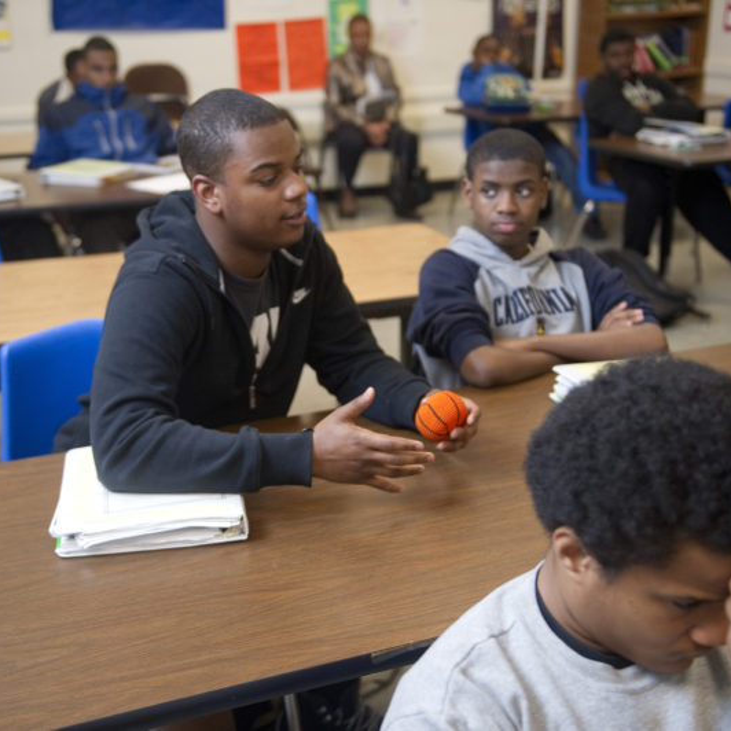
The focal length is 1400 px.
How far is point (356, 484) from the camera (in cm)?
201.4
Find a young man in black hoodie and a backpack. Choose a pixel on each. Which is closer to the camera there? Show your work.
Young man in black hoodie: at (241, 333), depth ~ 216.8 cm
Backpack: at (651, 286), depth ~ 394.8 cm
Compare the depths: 216.8 < 394.8
Closer: young man in black hoodie
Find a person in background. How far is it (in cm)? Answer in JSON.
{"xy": [691, 187], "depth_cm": 433.2}
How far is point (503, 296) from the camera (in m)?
2.454
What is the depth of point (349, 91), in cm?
556.4
